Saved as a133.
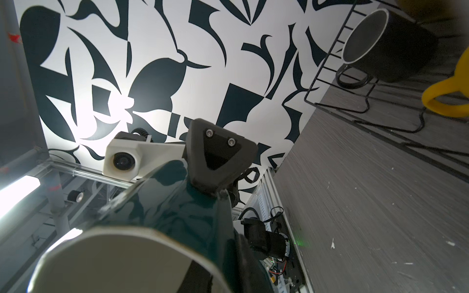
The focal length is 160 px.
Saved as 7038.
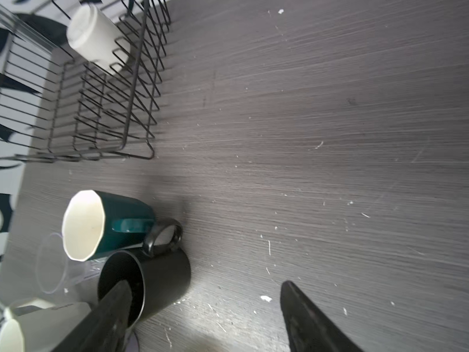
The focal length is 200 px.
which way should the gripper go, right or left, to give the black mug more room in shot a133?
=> left
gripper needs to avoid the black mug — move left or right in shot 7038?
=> right
